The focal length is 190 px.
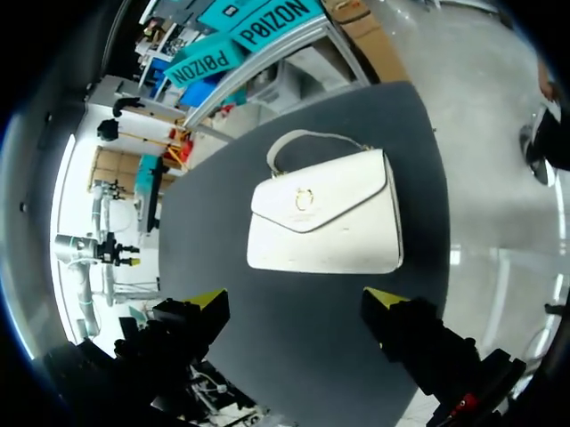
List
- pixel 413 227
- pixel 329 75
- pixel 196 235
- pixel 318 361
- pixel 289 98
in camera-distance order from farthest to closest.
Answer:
1. pixel 289 98
2. pixel 329 75
3. pixel 196 235
4. pixel 318 361
5. pixel 413 227

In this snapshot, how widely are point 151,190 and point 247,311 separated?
1.57 meters

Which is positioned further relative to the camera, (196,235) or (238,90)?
(238,90)

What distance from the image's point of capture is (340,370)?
217 millimetres

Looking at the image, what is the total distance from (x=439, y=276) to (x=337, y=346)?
172 millimetres

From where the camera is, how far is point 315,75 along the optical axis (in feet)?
3.05

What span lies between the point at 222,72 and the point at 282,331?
1.07 m

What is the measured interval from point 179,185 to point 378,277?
0.82 m

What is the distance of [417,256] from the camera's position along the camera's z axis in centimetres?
18.6

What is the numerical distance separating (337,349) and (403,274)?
14.7cm

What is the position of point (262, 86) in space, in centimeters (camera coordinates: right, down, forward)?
(-22.0, -90.5, 102.0)

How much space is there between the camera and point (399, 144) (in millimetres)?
208

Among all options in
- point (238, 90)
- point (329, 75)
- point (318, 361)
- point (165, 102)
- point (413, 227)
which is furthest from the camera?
point (165, 102)

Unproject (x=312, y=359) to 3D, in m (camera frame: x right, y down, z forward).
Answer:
(0.028, 0.227, 0.248)

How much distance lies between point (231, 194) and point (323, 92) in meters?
1.10

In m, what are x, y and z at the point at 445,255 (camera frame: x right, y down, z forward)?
(0.174, 0.040, 0.164)

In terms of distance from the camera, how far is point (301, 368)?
10.10 inches

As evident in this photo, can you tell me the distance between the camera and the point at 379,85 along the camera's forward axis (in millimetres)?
225

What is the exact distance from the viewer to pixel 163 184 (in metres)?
2.66

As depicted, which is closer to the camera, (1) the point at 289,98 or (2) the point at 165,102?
(1) the point at 289,98

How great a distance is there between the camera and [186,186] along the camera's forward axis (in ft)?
2.09

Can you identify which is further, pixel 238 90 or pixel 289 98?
pixel 238 90

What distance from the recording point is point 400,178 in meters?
0.21
